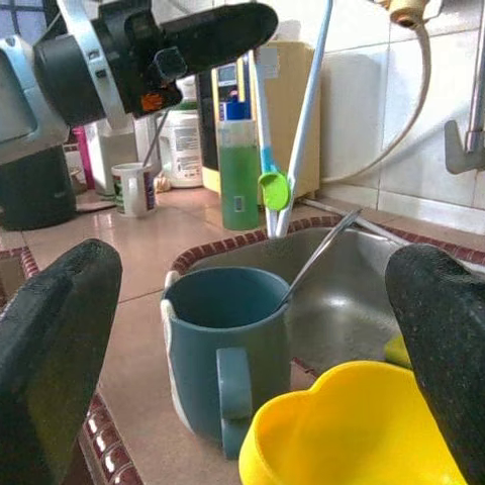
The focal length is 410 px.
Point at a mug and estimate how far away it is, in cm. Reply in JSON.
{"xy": [224, 312], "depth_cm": 29.7}
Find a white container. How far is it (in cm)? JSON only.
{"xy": [180, 141], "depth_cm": 95.1}
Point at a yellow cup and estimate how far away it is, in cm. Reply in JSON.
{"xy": [362, 428], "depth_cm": 19.9}
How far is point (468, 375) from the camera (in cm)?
6.8
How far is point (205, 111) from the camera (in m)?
0.835
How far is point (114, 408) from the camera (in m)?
0.300
